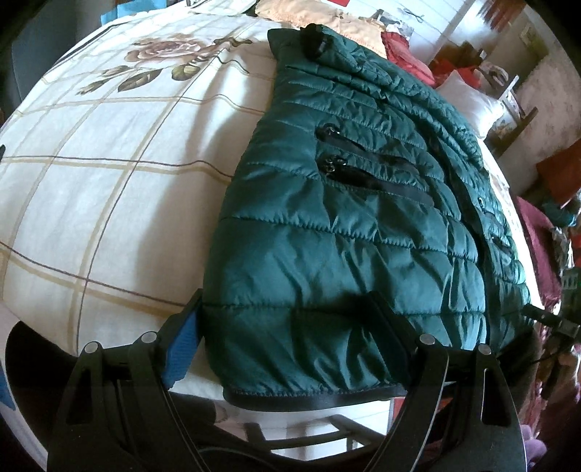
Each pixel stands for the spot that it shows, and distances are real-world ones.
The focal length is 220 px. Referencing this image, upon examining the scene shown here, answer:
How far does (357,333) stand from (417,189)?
13.5cm

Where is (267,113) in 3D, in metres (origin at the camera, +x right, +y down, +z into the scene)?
(-0.017, -0.106, 0.170)

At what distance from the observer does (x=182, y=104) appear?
0.179 m

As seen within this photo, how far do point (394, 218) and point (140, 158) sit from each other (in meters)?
0.192

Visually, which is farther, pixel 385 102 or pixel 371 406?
pixel 371 406

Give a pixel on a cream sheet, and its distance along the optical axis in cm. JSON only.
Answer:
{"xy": [108, 181], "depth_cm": 12.5}

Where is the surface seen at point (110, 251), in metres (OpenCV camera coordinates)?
(-0.111, 0.009, 0.108)

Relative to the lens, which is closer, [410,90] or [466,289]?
[466,289]

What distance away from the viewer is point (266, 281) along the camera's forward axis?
99 mm

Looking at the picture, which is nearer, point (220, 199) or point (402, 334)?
point (402, 334)

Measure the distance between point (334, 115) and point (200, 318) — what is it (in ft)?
0.657

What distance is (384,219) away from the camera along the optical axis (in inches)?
5.16

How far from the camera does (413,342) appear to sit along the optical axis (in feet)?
0.219

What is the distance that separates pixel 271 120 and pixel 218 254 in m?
0.113

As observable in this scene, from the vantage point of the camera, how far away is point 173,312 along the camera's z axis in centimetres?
10.7

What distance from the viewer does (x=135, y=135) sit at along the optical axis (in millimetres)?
149

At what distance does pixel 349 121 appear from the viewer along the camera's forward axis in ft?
0.623

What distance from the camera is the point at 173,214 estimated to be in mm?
131

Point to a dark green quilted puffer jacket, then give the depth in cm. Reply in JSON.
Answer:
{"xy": [345, 217], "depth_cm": 12.5}

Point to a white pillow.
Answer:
(472,97)
